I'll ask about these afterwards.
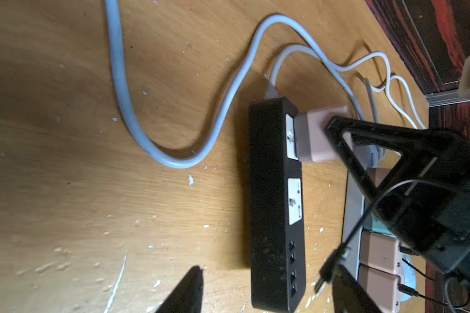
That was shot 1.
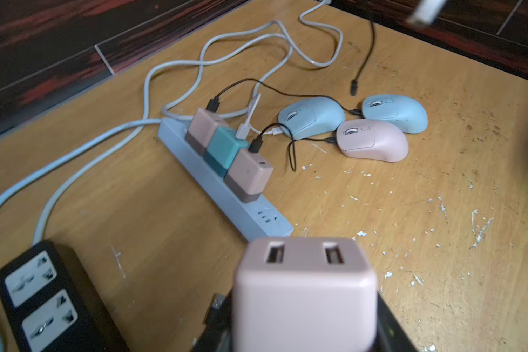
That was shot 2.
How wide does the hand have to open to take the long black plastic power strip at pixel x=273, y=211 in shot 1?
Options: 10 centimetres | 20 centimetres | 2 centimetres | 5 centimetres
5 centimetres

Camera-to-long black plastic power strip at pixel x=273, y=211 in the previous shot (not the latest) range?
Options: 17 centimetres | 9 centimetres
17 centimetres

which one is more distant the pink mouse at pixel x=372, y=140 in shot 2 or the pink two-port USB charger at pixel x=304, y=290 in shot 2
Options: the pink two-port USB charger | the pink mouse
the pink mouse

